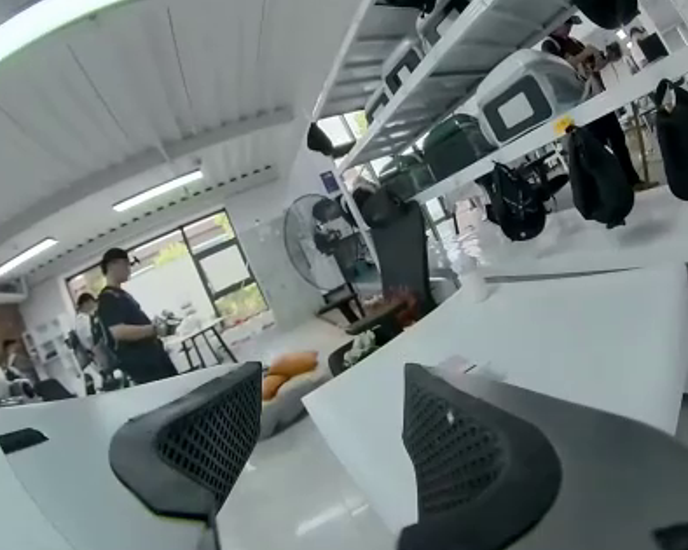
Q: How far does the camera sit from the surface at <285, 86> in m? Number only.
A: 2.53
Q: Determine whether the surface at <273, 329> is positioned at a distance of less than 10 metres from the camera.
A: yes
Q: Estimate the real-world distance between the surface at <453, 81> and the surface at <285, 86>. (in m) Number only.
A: 2.31
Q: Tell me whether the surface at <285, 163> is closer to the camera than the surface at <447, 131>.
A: no
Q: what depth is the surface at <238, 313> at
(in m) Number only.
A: 4.36
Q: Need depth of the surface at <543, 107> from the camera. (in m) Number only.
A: 0.59
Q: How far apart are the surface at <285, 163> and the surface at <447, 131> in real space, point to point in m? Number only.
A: 3.86
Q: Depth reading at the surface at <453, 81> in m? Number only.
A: 1.00
